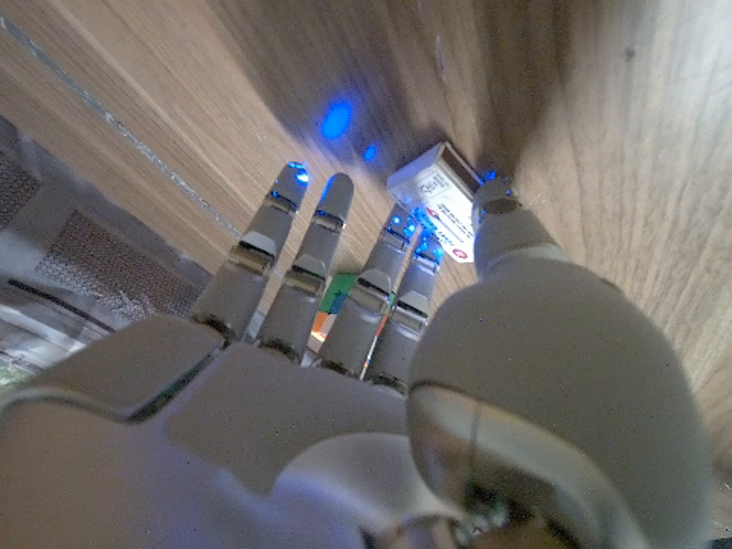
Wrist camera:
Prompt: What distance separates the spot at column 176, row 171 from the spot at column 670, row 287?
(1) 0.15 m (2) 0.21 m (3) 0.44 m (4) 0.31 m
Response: (2) 0.21 m

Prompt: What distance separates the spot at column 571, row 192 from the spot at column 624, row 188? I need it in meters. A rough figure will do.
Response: 0.01 m.

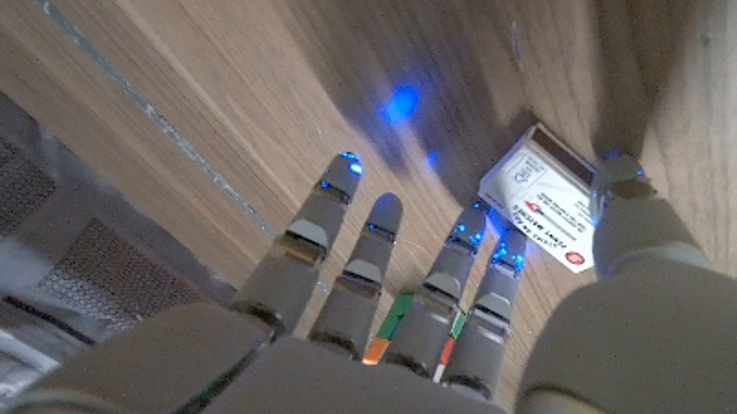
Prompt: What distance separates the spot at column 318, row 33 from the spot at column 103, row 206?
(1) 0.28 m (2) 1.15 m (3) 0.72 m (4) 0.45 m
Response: (4) 0.45 m

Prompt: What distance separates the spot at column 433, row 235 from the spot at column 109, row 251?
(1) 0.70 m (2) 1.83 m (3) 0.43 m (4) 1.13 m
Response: (3) 0.43 m

